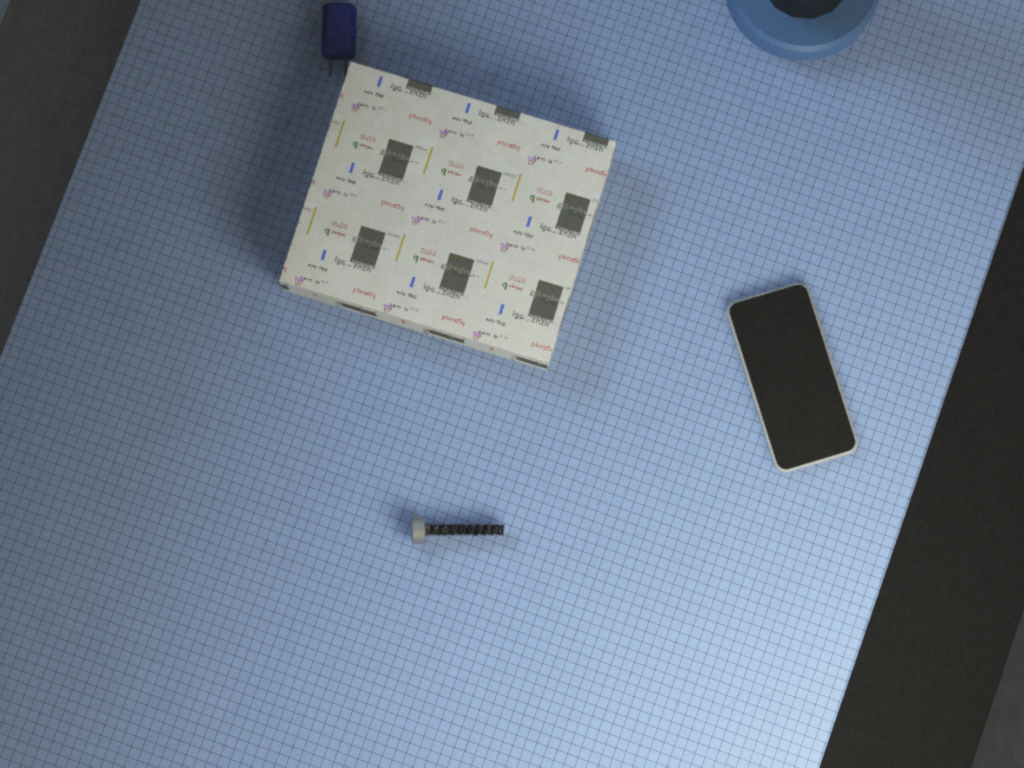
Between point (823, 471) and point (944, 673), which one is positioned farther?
point (944, 673)

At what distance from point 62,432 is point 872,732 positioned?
4.060 feet

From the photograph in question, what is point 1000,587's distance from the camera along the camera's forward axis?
112.83 inches

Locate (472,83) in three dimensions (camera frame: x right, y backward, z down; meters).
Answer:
(-0.033, -2.006, -0.250)

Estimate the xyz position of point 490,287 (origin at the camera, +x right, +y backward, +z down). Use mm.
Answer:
(-17, -1933, -77)

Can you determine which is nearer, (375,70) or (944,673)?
(375,70)

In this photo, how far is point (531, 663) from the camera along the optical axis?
194.3cm

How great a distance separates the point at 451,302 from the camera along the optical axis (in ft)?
6.336

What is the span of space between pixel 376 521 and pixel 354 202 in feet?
0.848

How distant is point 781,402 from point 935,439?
3.188 feet

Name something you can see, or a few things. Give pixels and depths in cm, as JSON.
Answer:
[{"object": "phone", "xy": [791, 377], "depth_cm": 196.5}, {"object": "box", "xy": [448, 215], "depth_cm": 194.1}]

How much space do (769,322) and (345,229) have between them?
35.3 centimetres

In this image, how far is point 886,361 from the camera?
1.975 metres

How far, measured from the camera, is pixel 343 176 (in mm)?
1945

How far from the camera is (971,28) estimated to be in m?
2.012

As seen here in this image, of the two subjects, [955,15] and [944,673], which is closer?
[955,15]

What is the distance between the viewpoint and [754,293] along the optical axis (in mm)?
1983

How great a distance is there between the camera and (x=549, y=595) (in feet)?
6.397
